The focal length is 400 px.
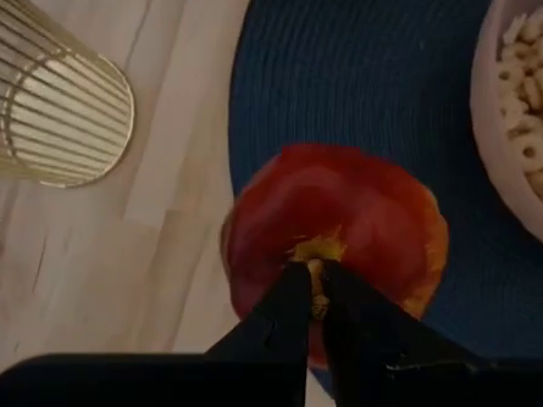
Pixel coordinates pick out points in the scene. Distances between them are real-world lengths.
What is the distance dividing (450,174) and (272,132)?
9.3cm

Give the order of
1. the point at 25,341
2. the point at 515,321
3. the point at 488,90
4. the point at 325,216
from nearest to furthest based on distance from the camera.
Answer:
1. the point at 325,216
2. the point at 488,90
3. the point at 515,321
4. the point at 25,341

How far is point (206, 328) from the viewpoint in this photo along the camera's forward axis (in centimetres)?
20.4

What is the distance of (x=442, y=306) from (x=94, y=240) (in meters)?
0.18

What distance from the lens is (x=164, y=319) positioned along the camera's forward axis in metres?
0.21

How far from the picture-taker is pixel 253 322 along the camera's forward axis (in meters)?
0.07

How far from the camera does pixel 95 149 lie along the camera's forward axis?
21.9 cm

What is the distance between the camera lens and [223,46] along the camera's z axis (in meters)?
0.21

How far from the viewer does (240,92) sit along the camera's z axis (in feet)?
0.69

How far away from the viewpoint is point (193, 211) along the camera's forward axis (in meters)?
0.21

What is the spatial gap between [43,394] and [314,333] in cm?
7.2

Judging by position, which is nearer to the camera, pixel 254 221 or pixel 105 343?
pixel 254 221

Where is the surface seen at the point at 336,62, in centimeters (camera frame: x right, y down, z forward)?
(3.4, -7.3, 20.6)

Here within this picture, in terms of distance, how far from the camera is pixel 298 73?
0.21 meters

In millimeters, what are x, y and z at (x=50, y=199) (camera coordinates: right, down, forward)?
(-121, -2, 220)

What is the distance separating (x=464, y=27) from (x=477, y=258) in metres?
0.12

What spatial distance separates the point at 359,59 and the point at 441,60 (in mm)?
41

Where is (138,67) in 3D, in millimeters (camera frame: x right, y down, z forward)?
(-73, -74, 220)

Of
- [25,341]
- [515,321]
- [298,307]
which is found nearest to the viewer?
[298,307]

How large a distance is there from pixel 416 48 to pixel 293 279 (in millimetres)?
164

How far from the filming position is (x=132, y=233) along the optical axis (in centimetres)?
21.3

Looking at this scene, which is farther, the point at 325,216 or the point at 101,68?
the point at 101,68
